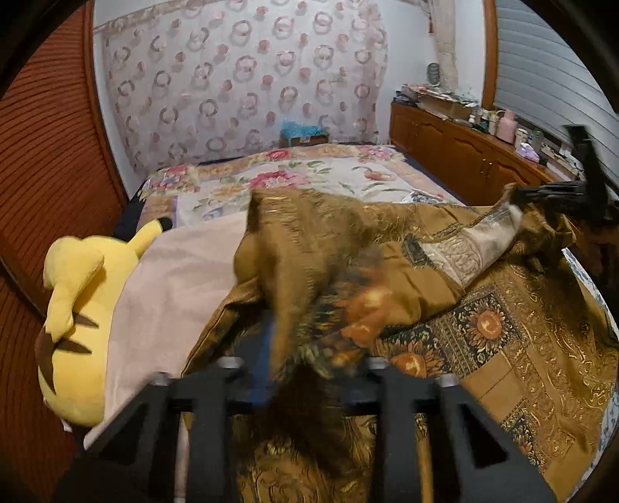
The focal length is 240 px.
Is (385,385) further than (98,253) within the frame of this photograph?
No

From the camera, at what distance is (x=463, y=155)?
1203 mm

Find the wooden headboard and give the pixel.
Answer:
(50, 163)

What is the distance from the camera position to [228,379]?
7.5 centimetres

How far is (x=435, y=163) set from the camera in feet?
4.907

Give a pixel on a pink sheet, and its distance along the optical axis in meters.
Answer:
[178, 294], 0.169 meters

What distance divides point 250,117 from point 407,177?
1253 millimetres

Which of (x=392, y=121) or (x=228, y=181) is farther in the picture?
(x=392, y=121)

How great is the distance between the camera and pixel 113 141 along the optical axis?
1267 millimetres

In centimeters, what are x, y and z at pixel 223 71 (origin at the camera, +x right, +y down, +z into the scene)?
(-57.7, -136.3, 123.8)

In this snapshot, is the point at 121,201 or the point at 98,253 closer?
the point at 98,253

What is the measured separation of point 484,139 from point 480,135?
0.085 m

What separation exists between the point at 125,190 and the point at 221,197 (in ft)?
1.692

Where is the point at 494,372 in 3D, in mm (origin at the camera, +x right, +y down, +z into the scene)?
(159, 92, 135)

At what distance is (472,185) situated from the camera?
1219 mm

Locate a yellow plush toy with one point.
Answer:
[77, 310]

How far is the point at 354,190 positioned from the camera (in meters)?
0.867

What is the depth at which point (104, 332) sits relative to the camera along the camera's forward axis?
0.276m

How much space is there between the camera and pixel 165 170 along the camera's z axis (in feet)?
3.355

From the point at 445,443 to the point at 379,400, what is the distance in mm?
27
